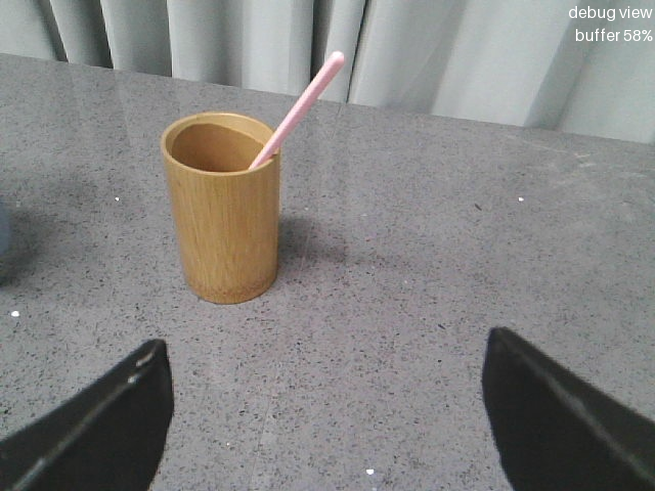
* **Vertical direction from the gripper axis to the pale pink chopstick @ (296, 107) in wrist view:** Up.
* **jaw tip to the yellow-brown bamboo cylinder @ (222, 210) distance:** 23.5cm.
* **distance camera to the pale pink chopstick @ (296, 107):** 30.4cm.
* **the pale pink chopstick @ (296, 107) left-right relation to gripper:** Left.
